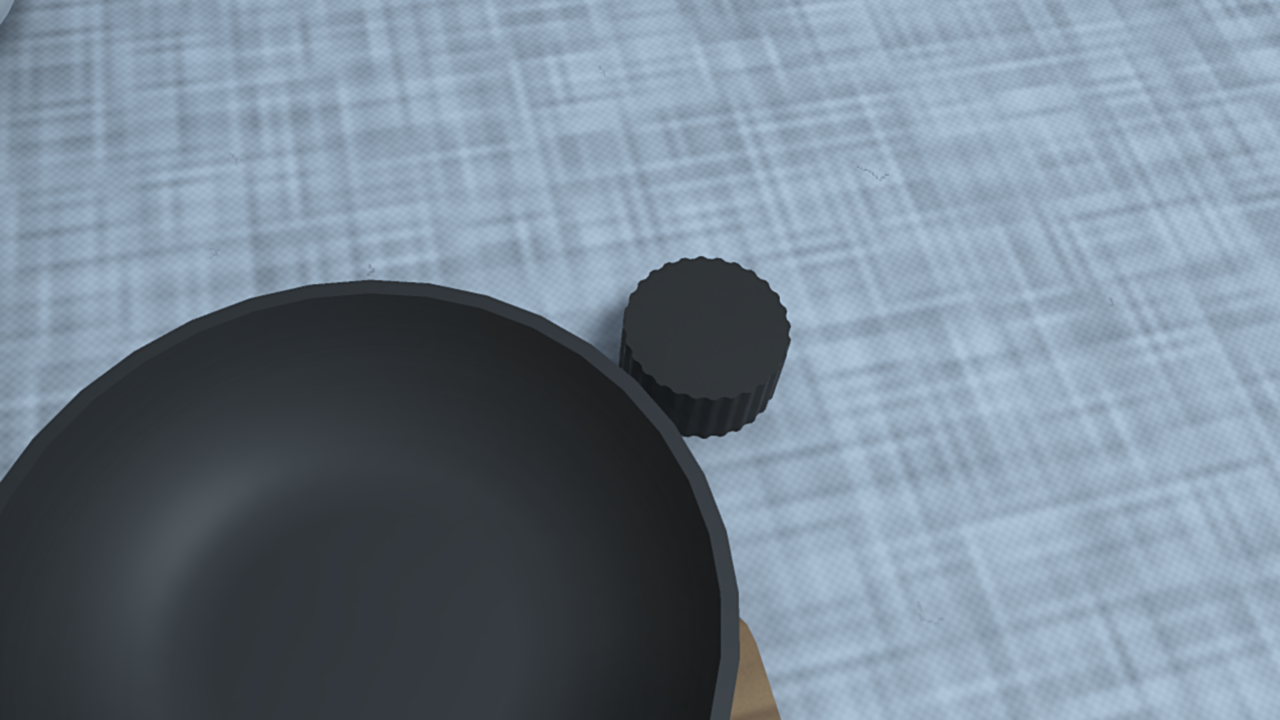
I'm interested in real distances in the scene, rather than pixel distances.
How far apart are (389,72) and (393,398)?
96 millimetres

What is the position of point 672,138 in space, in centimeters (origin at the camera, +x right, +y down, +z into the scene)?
(0.8, -5.2, 28.1)

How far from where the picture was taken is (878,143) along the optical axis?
0.935 feet

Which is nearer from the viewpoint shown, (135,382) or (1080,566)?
(135,382)

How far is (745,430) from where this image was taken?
0.24 metres

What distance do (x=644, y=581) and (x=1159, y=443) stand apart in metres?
0.12

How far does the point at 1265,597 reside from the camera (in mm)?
234

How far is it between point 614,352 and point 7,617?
0.12 m

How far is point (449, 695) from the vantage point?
0.21 m

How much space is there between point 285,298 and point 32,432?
0.06 metres

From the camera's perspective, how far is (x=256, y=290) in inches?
9.94

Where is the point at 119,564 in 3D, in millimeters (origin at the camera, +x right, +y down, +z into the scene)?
(-90, 35, 208)

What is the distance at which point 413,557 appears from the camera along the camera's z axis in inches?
8.60

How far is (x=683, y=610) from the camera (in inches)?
7.96

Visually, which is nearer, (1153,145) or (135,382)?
(135,382)

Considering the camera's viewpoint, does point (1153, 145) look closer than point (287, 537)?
No

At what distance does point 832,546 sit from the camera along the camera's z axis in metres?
0.23
